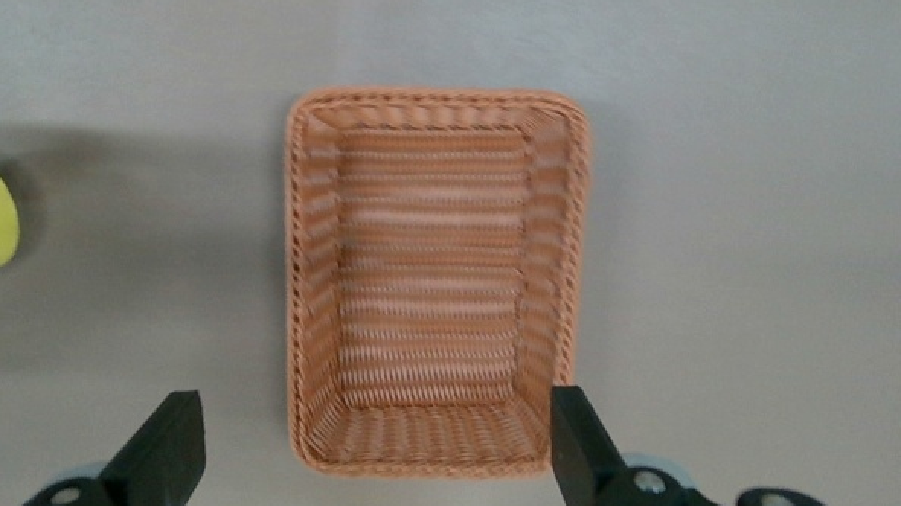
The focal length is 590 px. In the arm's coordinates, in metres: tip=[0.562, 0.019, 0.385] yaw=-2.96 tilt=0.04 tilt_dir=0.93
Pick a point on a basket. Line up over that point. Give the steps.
Basket: pixel (435, 200)
Where the gripper would land: (411, 191)
Error right in the image ≈ 0.022 m
Error up in the image ≈ -0.009 m
Image right, in the arm's axes = (cos(yaw), sin(yaw)) = (cos(-2.96), sin(-2.96)) = (-0.984, -0.181)
Image up, in the arm's axes = (-sin(yaw), cos(yaw)) = (0.181, -0.984)
Move = error right × image right + error up × image up = 0.022 × (-0.984, -0.181) + (-0.009) × (0.181, -0.984) = (-0.023, 0.005) m
Goal = tip + move = (0.562, 0.019) + (-0.023, 0.005) = (0.539, 0.024) m
Distance to move = √((-0.023)² + 0.005²) = 0.024 m
Lined up before moving (within 0.02 m)? 0.024 ≥ 0.02, so no
